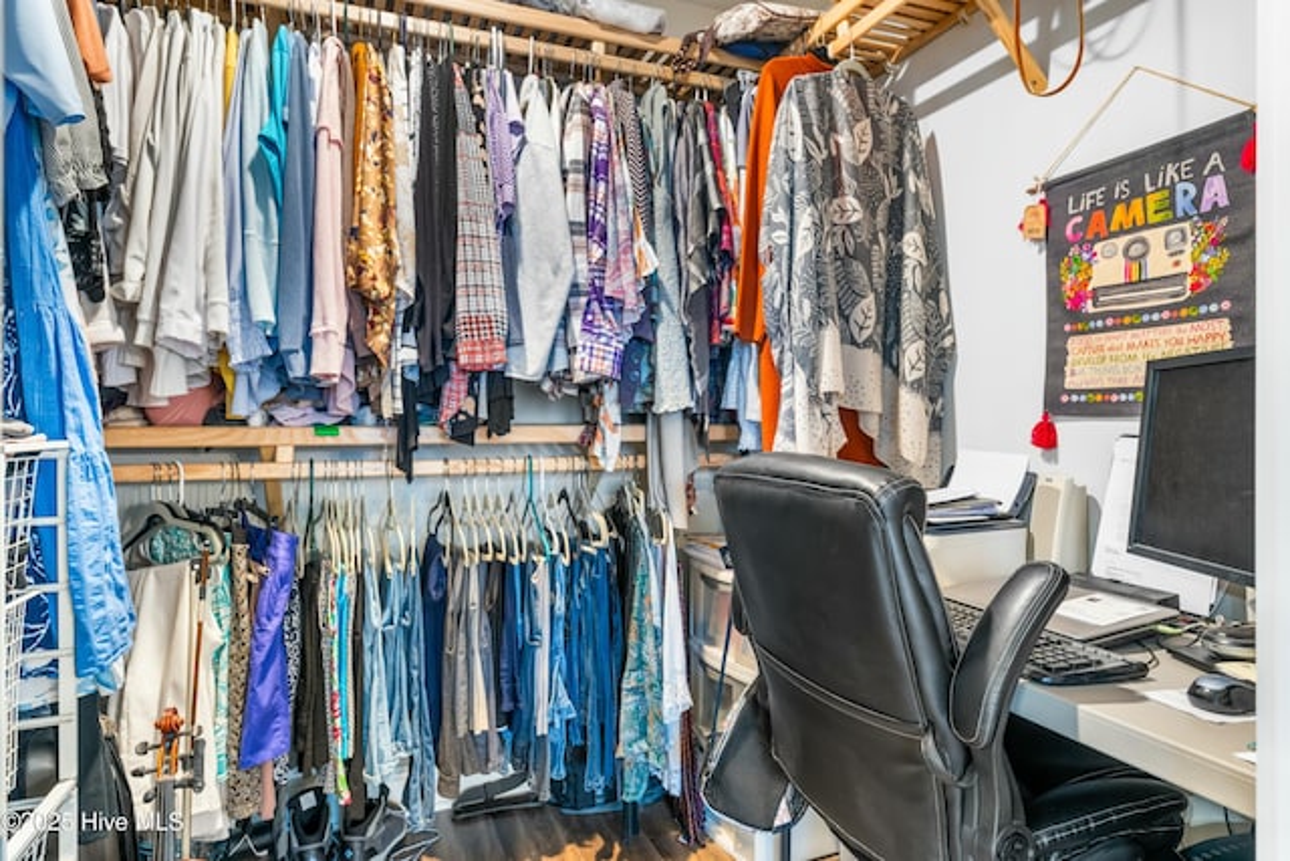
Question: Compute the depth of the black keyboard at pixel [1057, 656] in camera coordinates. (in metres) Roughly is fine.
Answer: 1.3 meters.

Question: Give me the direct distance from the monitor stand at pixel [1214, 646] to the black keyboard at pixel [1057, 656]. (in metres) Roughly is fine.
Answer: 0.3 meters.

Question: Camera-to-monitor stand at pixel [1214, 646] range (metres)? Roughly is fine.
Answer: 1.4 meters.

Question: Give the depth of the computer monitor at pixel [1198, 464] relative to the camera. (in metres) Roughly is fine.
Answer: 1.4 meters.

Question: Checking: how far is the purple garment at pixel [597, 255] from the computer monitor at pixel [1198, 464] (metres)? Roughly is fine.
Answer: 1.3 meters.

Question: Distance of the spot at [226, 700] from the lens (metres)? Roughly is fine.
Answer: 1.9 meters.

Question: camera to the spot at [329, 55] distance pls
(in metres) Roughly is fine.
Answer: 1.9 meters.

Question: How far off is the spot at [813, 208] from the patterned dress at pixel [853, 275] (metres)? Roughly is fine.
Answer: 0.2 meters.

